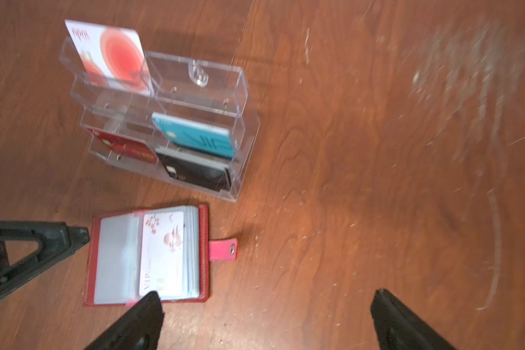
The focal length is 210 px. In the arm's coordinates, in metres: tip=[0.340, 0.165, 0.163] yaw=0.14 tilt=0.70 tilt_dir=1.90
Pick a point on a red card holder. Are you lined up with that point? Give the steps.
Red card holder: pixel (203, 258)
Going straight down, the gripper lands at: (285, 258)
Error right in the image ≈ -0.095 m
Error up in the image ≈ 0.000 m
Image right, in the arm's axes = (cos(yaw), sin(yaw)) = (cos(0.14), sin(0.14)) = (0.990, 0.140)
Image up, in the arm's axes = (-sin(yaw), cos(yaw)) = (-0.140, 0.990)
Move = error right × image right + error up × image up = -0.095 × (0.990, 0.140) + 0.000 × (-0.140, 0.990) = (-0.094, -0.013) m
Target = tip + move = (0.340, 0.165) + (-0.094, -0.013) = (0.246, 0.152) m
Length of the move = √((-0.094)² + (-0.013)²) = 0.095 m
Lined up (within 0.02 m)? 0.095 ≥ 0.02, so no
